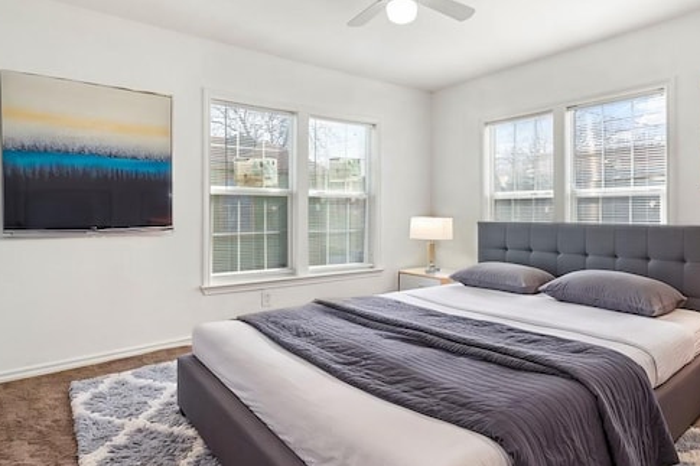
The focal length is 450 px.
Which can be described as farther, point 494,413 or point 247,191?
point 247,191

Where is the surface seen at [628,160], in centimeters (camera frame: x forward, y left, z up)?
(351, -225, 58)

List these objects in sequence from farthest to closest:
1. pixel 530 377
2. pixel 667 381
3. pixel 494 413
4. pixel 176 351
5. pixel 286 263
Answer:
1. pixel 286 263
2. pixel 176 351
3. pixel 667 381
4. pixel 530 377
5. pixel 494 413

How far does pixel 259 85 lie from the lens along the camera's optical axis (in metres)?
4.10

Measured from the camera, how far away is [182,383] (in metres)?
2.50

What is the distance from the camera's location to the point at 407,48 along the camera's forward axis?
12.7ft

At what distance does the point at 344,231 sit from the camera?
4845 mm

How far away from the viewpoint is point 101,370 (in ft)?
10.9

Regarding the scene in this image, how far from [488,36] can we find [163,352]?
361cm

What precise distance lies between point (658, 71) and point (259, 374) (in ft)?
11.5

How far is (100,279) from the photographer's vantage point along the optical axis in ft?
11.3

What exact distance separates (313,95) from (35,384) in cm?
318

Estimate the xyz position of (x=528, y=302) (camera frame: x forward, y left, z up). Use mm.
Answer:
(3114, -1254, -481)

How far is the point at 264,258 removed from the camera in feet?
14.3

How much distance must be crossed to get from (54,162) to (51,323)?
1.12m

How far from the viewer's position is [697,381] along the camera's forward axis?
239cm

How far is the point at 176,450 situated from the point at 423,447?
4.76 ft

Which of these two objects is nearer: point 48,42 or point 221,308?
point 48,42

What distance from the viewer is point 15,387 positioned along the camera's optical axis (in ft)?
9.97

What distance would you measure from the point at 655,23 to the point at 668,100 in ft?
1.95

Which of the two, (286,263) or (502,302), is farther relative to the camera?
(286,263)

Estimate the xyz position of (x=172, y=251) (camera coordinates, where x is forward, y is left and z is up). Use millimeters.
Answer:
(3735, 1427, -146)

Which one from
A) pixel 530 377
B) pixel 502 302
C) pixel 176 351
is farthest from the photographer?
pixel 176 351
